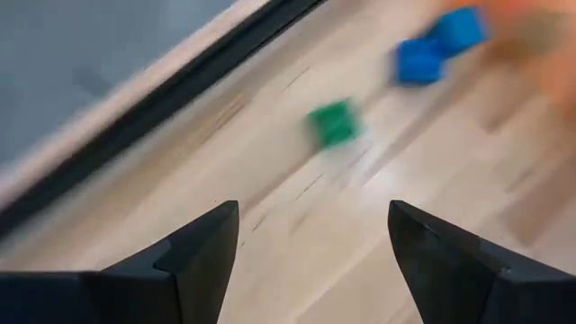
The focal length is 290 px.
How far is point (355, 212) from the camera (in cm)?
23.5
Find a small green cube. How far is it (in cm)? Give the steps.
Pixel: (335, 122)
Opposite edges: (315, 131), (355, 116)
Apparent span = √((355 − 315)² + (131 − 116)²) = 43 px
Actual span ≈ 3.2 cm
Depth = focal length × actual span / apparent span = 290 × 3.2 / 43 = 21.6 cm
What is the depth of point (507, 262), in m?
0.06
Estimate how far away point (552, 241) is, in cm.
24.7
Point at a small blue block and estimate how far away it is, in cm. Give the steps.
Pixel: (418, 57)
Opposite edges: (396, 62), (443, 62)
Apparent span = 443 − 396 = 47 px
Actual span ≈ 3.7 cm
Depth = focal length × actual span / apparent span = 290 × 3.7 / 47 = 22.8 cm
